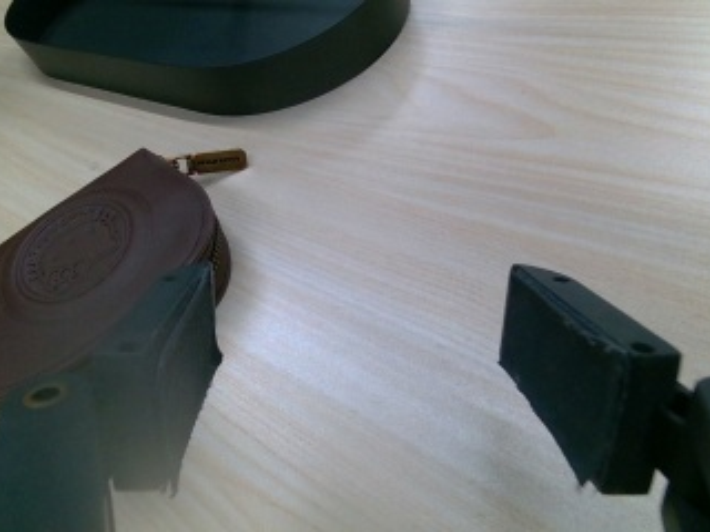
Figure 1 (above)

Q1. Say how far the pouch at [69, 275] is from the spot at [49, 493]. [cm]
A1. 14.0 cm.

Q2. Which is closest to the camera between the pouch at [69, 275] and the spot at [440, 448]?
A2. The spot at [440, 448].

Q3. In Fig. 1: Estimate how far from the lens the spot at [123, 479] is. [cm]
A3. 7.2 cm.

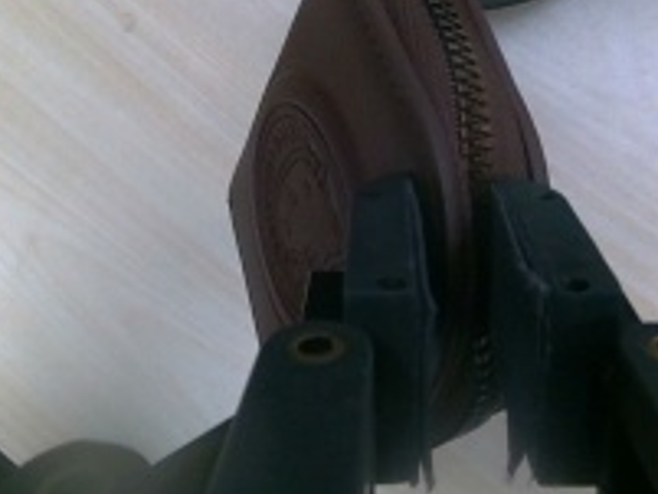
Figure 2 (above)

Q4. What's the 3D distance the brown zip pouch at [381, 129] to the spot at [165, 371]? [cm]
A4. 16.2 cm.

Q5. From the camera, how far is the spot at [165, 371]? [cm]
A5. 25.8 cm.

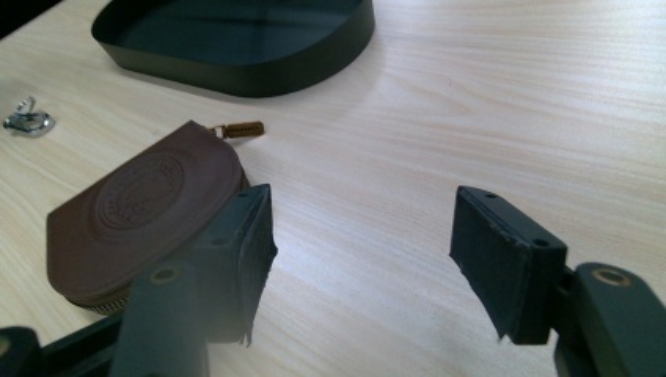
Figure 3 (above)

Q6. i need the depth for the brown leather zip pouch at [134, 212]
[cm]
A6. 17.4 cm.

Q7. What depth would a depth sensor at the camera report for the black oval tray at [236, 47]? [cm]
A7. 30.4 cm.

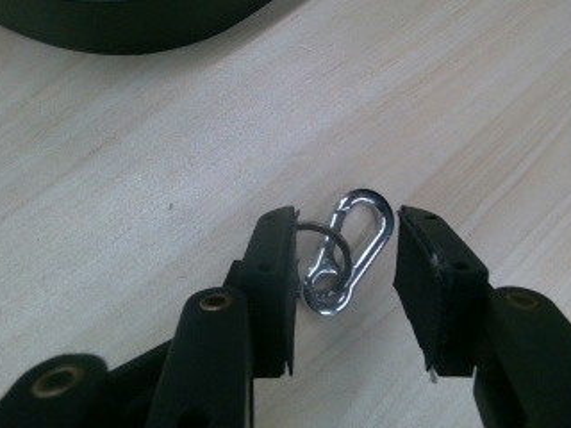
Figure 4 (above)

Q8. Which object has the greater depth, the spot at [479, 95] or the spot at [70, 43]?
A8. The spot at [479, 95].

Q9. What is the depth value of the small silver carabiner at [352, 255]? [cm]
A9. 14.3 cm.

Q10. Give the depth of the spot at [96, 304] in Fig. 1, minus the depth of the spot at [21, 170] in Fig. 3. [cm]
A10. -11.3 cm.

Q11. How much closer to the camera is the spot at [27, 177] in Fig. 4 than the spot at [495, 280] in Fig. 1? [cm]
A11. 3.4 cm.

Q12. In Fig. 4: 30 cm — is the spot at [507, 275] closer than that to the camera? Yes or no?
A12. Yes.

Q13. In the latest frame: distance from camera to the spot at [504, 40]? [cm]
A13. 16.3 cm.

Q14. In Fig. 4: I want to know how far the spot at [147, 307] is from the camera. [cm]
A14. 13.3 cm.

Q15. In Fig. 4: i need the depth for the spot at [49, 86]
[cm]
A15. 13.6 cm.

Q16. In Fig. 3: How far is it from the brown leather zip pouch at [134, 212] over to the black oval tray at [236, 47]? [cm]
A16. 19.0 cm.

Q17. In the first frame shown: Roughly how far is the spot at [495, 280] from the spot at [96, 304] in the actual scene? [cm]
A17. 13.5 cm.

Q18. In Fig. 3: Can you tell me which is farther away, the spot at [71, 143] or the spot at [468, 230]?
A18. The spot at [71, 143].

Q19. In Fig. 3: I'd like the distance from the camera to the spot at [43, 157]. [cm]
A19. 27.3 cm.

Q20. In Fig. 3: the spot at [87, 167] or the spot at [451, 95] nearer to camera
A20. The spot at [451, 95].

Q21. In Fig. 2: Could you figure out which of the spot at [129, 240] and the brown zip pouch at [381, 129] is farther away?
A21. The spot at [129, 240].

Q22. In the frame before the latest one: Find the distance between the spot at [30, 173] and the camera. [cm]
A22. 26.4 cm.

